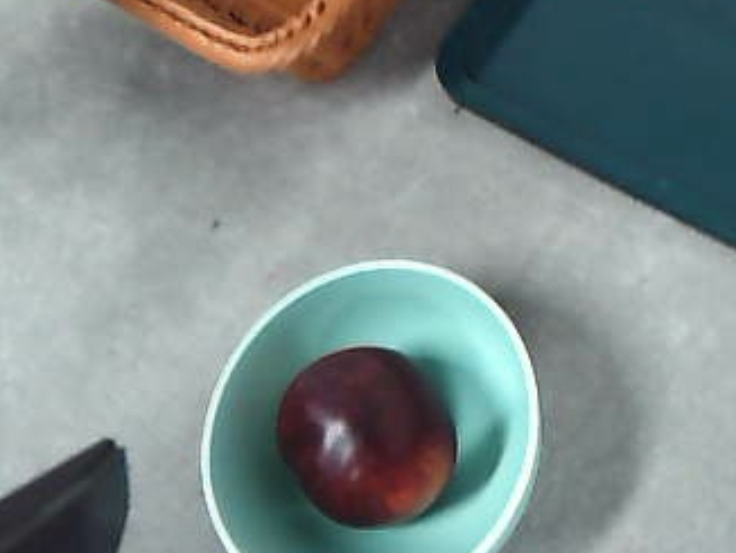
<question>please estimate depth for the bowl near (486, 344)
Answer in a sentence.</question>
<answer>Looking through the camera, the bowl near (486, 344) is about 14.7 inches away.</answer>
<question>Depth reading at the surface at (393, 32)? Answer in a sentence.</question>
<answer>The distance from the camera to the surface at (393, 32) is 18.8 inches.</answer>
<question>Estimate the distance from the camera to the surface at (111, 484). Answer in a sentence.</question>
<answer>From the viewpoint of this photo, the surface at (111, 484) is 4.8 inches away.</answer>
